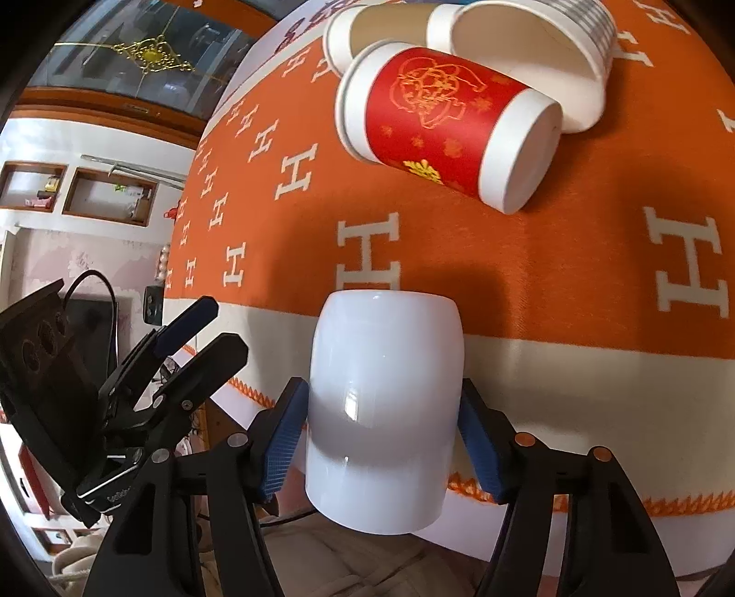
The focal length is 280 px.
What's the range from the camera to the spot at pixel (209, 230) (millimetres)?
Roughly 341 mm
How far does the camera sit from the orange tablecloth at (528, 256) (millimetres)?
Roughly 115 mm
What's the depth of the spot at pixel (568, 396) in this frame (millimetres)?
Roughly 100 mm
Tell me the distance from the viewpoint to the plain white cup at (383, 404). Answer in millimetres.
Roughly 87 mm
Say how much deeper the spot at pixel (215, 151) sits than the spot at pixel (183, 385). Answer in millimetres.
Roughly 294 mm
